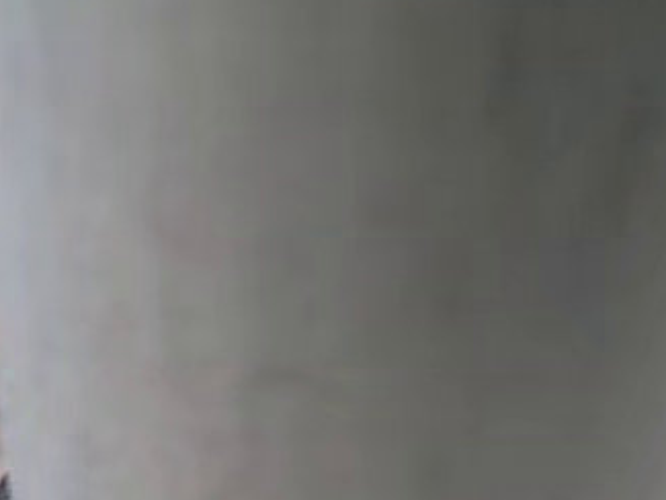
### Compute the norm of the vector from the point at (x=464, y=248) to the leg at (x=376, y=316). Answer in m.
0.006 meters.

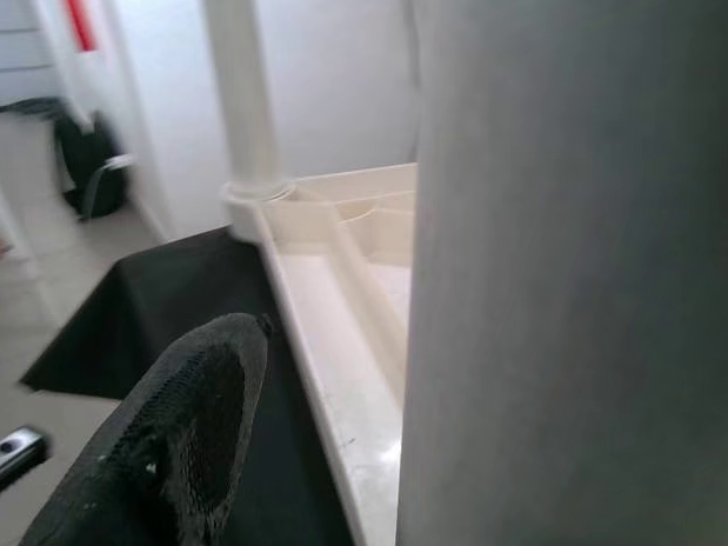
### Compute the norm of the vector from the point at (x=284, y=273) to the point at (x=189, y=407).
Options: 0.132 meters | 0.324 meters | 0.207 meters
0.207 meters

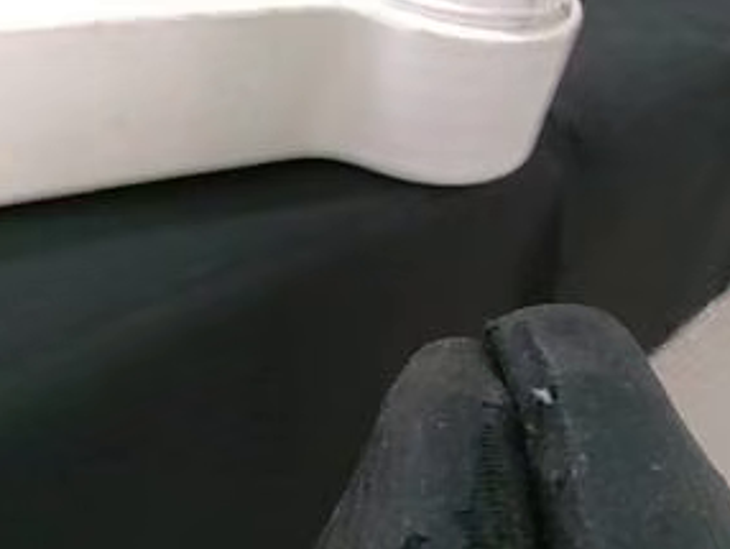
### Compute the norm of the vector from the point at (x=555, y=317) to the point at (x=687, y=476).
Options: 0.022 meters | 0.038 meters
0.022 meters

